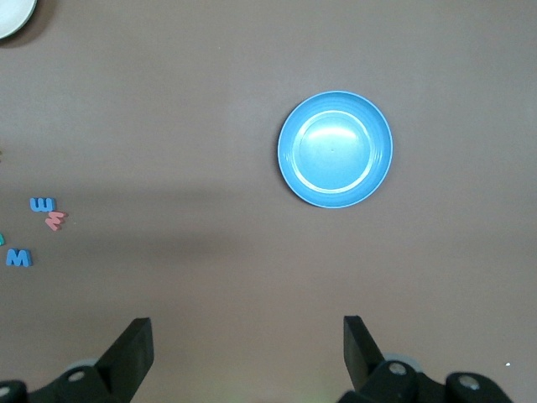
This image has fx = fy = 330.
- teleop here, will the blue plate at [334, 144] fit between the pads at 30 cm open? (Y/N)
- Y
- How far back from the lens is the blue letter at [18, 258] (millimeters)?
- 578 mm
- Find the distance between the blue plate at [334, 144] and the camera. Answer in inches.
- 22.2 in
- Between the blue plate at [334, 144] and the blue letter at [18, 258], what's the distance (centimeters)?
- 59.9 cm
